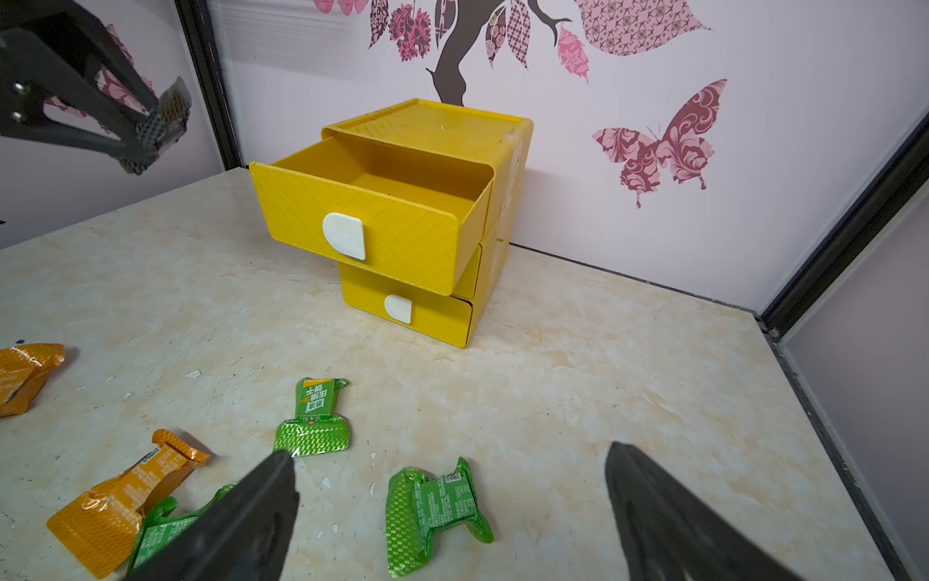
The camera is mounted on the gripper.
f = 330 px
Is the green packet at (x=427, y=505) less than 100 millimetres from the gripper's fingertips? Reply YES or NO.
NO.
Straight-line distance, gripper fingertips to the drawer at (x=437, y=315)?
It measures 305 millimetres.
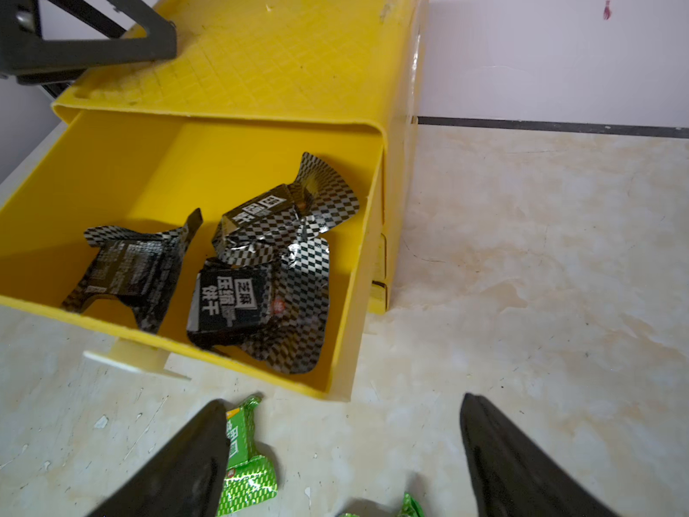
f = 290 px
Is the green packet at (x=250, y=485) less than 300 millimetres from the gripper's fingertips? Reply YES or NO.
YES.
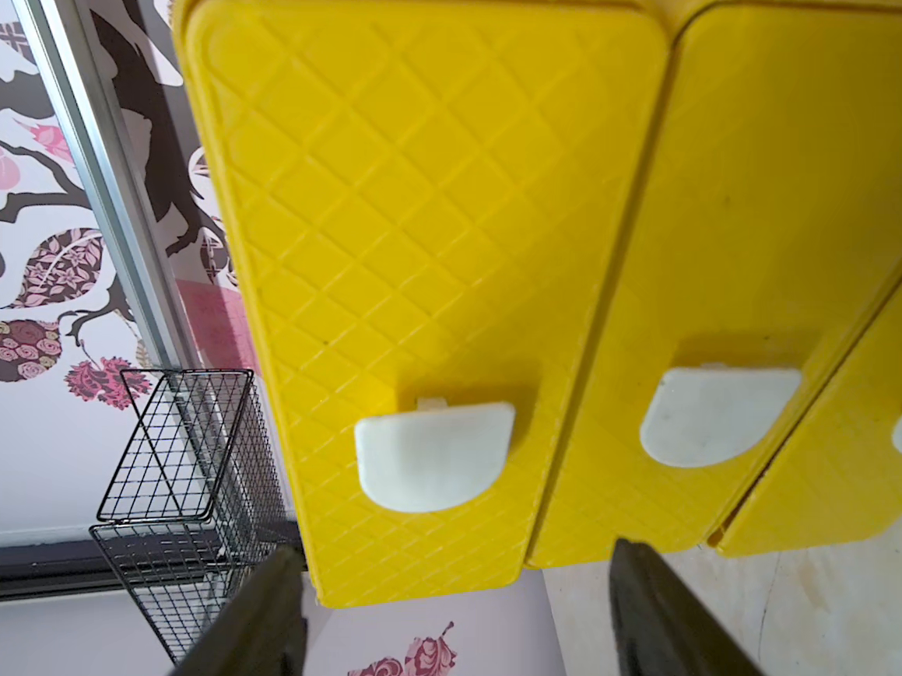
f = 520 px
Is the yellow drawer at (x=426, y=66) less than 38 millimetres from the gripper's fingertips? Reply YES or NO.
NO.
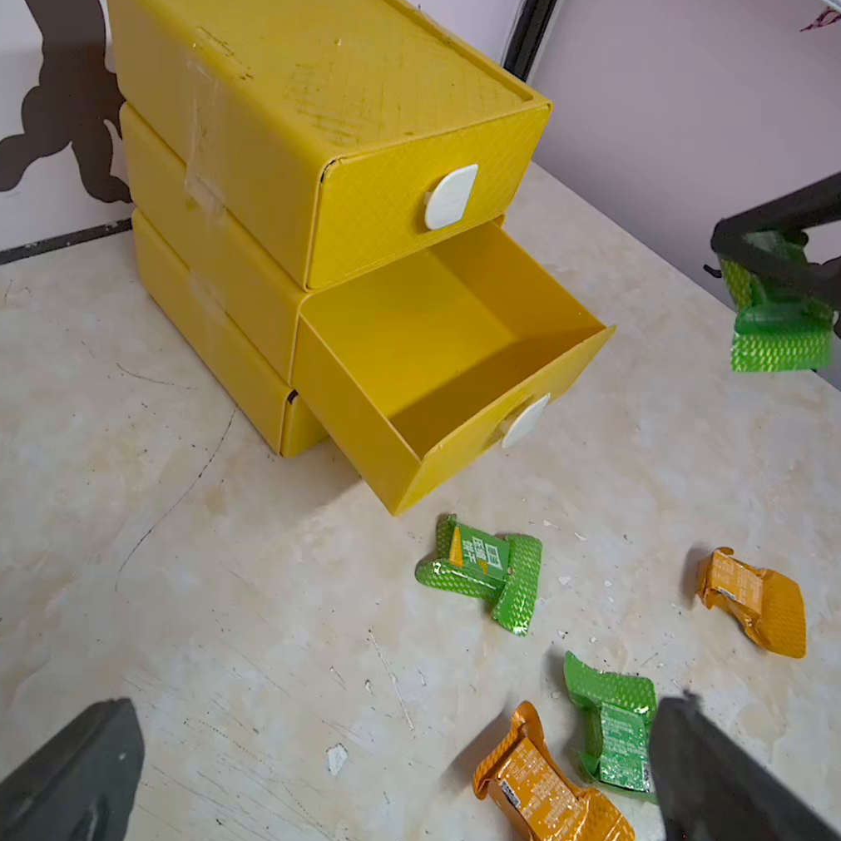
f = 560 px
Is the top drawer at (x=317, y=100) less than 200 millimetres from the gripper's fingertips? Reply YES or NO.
NO.
